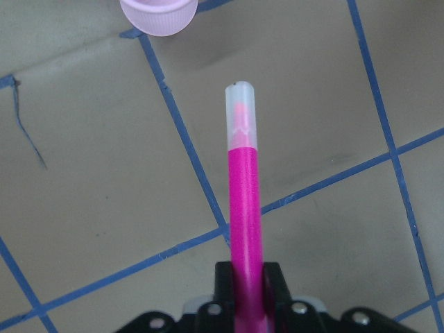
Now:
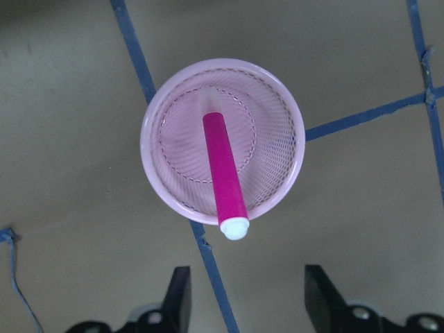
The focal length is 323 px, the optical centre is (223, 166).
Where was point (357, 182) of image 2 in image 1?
[285, 33]
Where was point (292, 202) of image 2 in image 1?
[233, 52]
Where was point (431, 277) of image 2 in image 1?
[357, 117]
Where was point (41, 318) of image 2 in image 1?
[41, 150]
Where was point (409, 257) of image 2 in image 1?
[336, 100]
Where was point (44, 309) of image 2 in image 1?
[43, 142]
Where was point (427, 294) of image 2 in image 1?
[355, 132]
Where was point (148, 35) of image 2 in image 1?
out of view
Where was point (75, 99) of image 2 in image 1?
out of view
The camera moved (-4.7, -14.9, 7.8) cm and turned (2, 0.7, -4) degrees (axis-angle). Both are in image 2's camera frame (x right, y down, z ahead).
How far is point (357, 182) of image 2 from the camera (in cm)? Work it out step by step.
Same point in image 1: (285, 33)
Lens distortion: small
With the camera's turn undone = (285, 33) rotated by (-2, -0.7, 4) degrees = (289, 51)
Parallax in y = 51 − 182 = -131 px
Pixels from centre = 51 − 166 = -115 px
Depth = (focal length × move down − pixels from centre × move ahead) ÷ parallax = (323 × (-14.9) − (-115) × 7.8) ÷ (-131) = (-4812.7 − (-897)) ÷ (-131) = -3915.7 ÷ (-131) = 29.9 cm
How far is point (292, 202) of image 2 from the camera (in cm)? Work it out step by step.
Same point in image 1: (233, 52)
Lens distortion: small
With the camera's turn undone = (233, 52) rotated by (-2, -0.7, 4) degrees = (236, 65)
Parallax in y = 65 − 202 = -137 px
Pixels from centre = 65 − 166 = -101 px
Depth = (focal length × move down − pixels from centre × move ahead) ÷ parallax = (323 × (-14.9) − (-101) × 7.8) ÷ (-137) = (-4812.7 − (-787.8)) ÷ (-137) = -4024.9 ÷ (-137) = 29.4 cm
